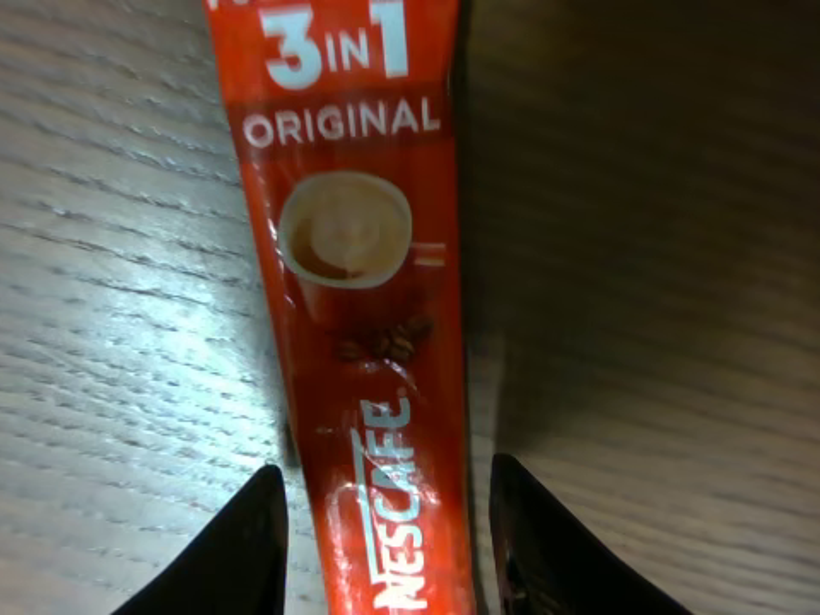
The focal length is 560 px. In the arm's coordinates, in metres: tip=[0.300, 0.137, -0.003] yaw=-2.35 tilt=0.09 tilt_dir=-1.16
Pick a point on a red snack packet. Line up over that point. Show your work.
Red snack packet: at (335, 65)
Spot straight below the gripper: (373, 508)
Gap right in the image ≈ -0.006 m
Gap up in the image ≈ 0.070 m
Image right, in the arm's axes = (cos(yaw), sin(yaw)) = (cos(-2.35), sin(-2.35)) = (-0.703, -0.711)
Image up, in the arm's axes = (-sin(yaw), cos(yaw)) = (0.711, -0.703)
Move = gap right × image right + gap up × image up = -0.006 × (-0.703, -0.711) + 0.070 × (0.711, -0.703) = (0.054, -0.045) m
Target = tip + move = (0.300, 0.137) + (0.054, -0.045) = (0.354, 0.092) m
Length of the move = √(0.054² + (-0.045)²) = 0.070 m
Lined up before moving (within 0.02 m)? 0.070 ≥ 0.02, so no
